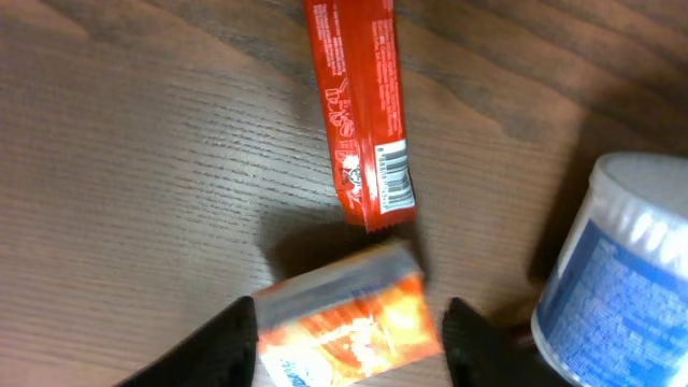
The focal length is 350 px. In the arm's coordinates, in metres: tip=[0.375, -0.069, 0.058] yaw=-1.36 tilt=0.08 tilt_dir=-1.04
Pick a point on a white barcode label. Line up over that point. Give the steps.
White barcode label: at (398, 199)
Going straight down, the gripper lands at: (333, 205)
Offset right in the picture ≈ 0.027 m
Offset up in the picture ≈ 0.007 m
Picture right, in the arm's axes = (cos(yaw), sin(yaw)) = (cos(-1.36), sin(-1.36)) = (0.209, -0.978)
Picture up, in the arm's axes = (-sin(yaw), cos(yaw)) = (0.978, 0.209)
Move = offset right × picture right + offset up × picture up = 0.027 × (0.209, -0.978) + 0.007 × (0.978, 0.209) = (0.012, -0.025) m
New position = tip + move = (0.375, -0.069) + (0.012, -0.025) = (0.387, -0.094) m
Distance to move = √(0.012² + (-0.025)²) = 0.028 m
Already lined up (within 0.02 m)? 0.028 ≥ 0.02, so no
